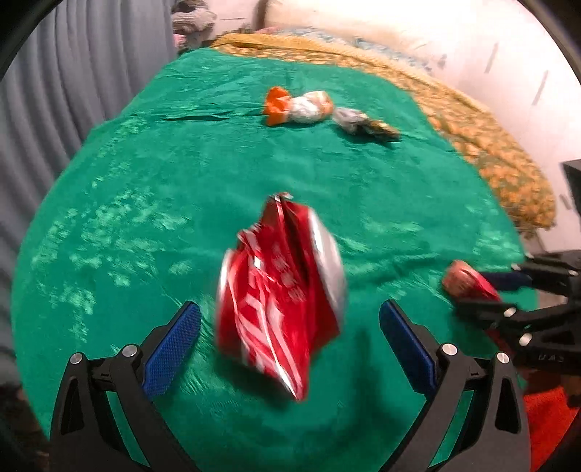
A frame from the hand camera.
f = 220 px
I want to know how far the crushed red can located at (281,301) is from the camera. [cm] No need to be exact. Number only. 9
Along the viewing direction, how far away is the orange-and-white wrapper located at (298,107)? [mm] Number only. 240
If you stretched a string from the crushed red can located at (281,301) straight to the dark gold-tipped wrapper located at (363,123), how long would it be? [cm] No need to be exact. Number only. 25
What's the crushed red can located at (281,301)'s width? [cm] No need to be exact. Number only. 6
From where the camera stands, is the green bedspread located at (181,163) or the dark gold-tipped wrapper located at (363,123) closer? green bedspread
